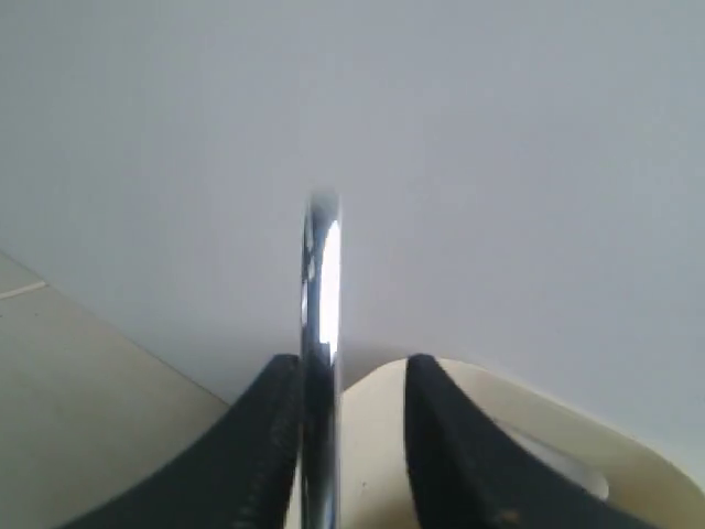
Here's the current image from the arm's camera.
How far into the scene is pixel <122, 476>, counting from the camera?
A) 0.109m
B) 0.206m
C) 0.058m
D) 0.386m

D

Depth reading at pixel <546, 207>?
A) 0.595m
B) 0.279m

B

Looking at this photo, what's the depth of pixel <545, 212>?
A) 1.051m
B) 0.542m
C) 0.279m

C

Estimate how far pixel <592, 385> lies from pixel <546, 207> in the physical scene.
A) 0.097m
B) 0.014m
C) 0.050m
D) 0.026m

A

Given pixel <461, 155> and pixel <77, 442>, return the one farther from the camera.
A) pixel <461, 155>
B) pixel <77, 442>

B

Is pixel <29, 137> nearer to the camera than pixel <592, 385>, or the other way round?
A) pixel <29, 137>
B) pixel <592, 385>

B

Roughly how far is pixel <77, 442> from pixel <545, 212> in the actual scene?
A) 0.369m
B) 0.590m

A

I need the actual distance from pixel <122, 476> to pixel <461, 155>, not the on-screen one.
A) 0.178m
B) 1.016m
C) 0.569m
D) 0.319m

D

